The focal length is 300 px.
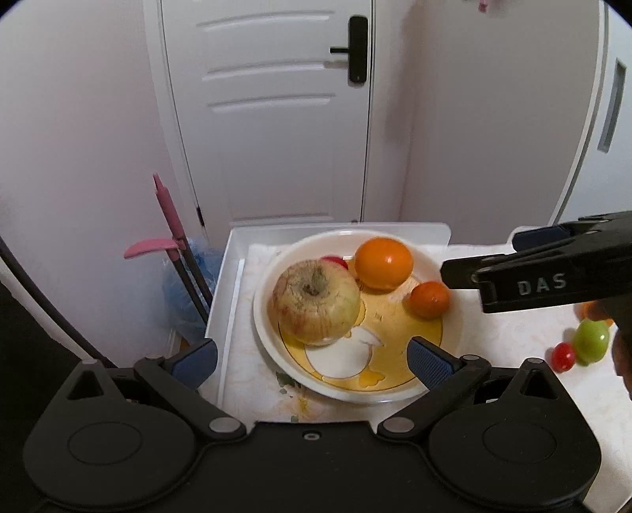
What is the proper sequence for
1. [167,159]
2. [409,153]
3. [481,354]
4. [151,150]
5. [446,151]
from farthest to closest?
[409,153], [167,159], [151,150], [446,151], [481,354]

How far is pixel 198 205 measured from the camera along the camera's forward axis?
1.248 m

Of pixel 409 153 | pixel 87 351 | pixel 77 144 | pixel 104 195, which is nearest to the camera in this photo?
pixel 87 351

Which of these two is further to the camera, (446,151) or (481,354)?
(446,151)

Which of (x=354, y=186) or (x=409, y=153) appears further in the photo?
(x=354, y=186)

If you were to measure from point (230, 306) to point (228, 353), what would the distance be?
0.165ft

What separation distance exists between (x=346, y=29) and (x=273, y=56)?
27.8 cm

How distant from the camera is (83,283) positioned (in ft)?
1.840

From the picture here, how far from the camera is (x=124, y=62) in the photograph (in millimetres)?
601

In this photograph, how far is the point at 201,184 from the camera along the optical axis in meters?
1.178

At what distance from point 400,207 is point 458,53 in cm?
80.6

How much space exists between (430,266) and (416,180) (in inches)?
36.98

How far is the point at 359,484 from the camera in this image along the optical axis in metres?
0.044

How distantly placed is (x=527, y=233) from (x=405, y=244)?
0.145 metres

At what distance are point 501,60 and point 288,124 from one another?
2.620 feet

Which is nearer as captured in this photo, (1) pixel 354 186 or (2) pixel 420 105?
(2) pixel 420 105

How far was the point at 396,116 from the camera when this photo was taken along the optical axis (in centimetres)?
100.6

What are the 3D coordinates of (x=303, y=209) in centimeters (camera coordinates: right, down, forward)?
(-3.7, -29.3, 131.2)

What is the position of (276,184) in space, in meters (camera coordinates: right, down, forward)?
(-0.152, -0.382, 1.215)

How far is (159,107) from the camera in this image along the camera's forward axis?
0.894 metres

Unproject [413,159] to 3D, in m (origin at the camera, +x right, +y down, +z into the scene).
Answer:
(0.420, -0.475, 1.102)

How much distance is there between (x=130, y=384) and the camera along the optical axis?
0.079 metres

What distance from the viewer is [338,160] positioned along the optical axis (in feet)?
3.763
